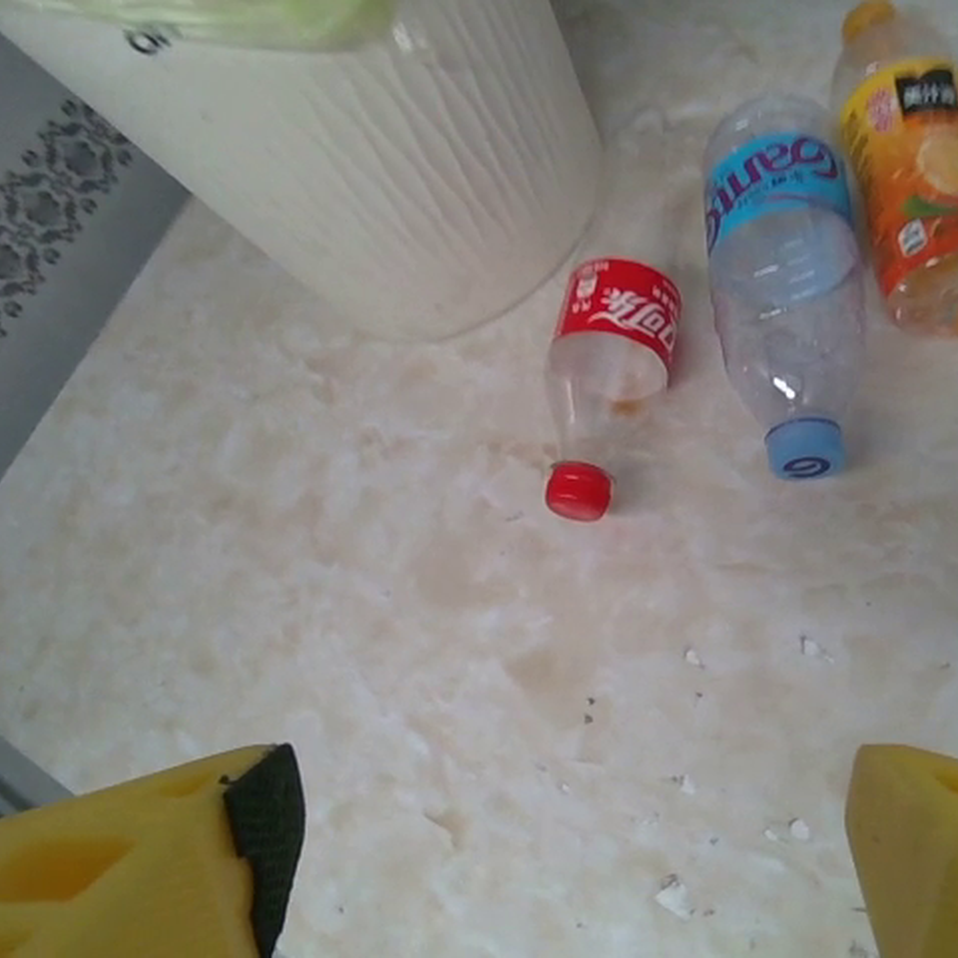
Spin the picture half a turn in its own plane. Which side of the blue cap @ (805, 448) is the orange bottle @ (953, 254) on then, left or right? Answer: left
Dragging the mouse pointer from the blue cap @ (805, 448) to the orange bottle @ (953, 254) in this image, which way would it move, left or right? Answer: right
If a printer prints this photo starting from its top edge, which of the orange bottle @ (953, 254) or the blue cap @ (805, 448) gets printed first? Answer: the orange bottle
